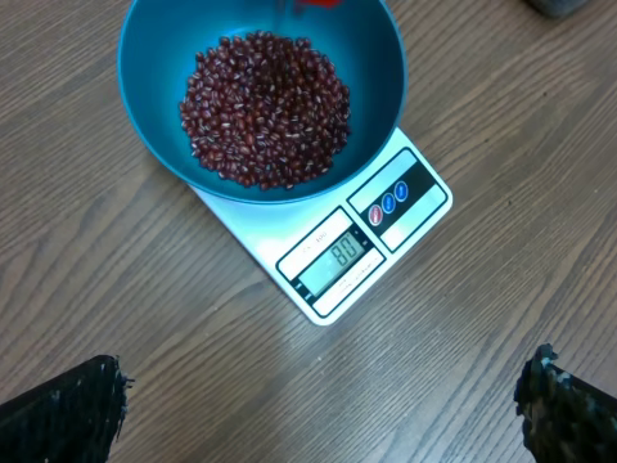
- Tell me which way, left or right, the TCP should go for the bright blue bowl at pixel column 174, row 27.
- Left.
- From the camera, how far is the bright blue bowl at pixel column 174, row 27?
- 11 inches.
- I want to know the distance between the gripper fingertips and the white scale at pixel column 328, row 242.
- 9 inches.
- on the wrist cam picture how far up or down is the bright blue bowl at pixel column 174, row 27 from where the fingers aim
- Up 3 inches.
